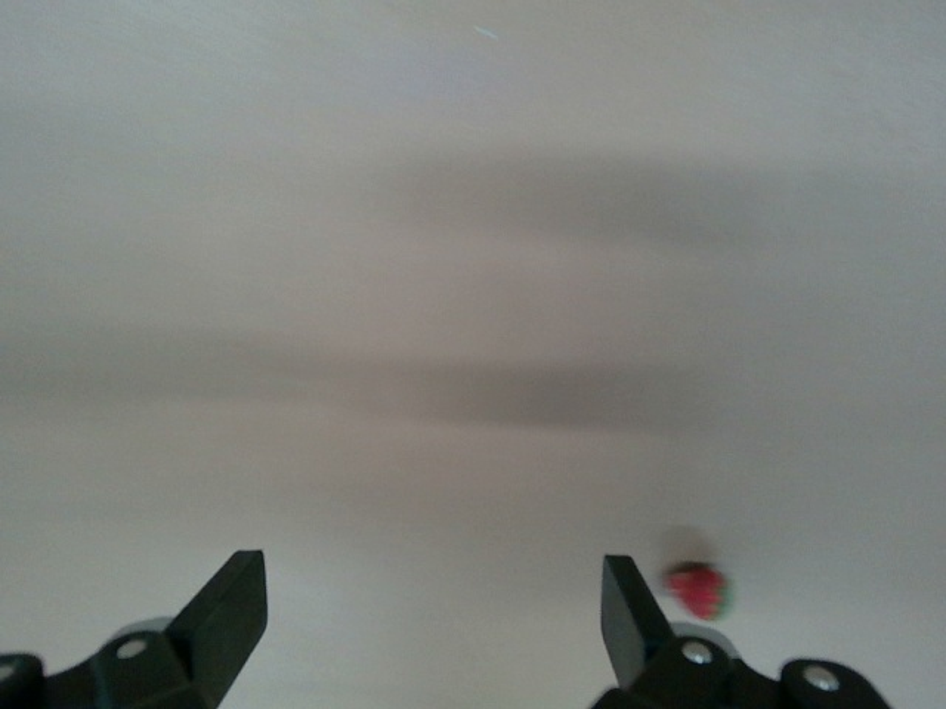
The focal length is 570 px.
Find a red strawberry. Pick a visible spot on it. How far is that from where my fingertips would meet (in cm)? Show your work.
Where the fingertips would meet: pixel (439, 564), depth ≈ 16.4 cm
Red strawberry: pixel (698, 584), depth ≈ 33.7 cm
Forward = object depth - fingertip depth = 33.7 - 16.4 = 17.3 cm
Right of the fingertips ≈ 14.2 cm
Down from the fingertips ≈ 7.5 cm
Total distance = √(forward² + right² + down²) = √(17.3² + 14.2² + 7.5²) = 23.6 cm
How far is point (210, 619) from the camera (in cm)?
11.7
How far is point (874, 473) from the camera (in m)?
0.326
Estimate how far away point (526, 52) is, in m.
0.229
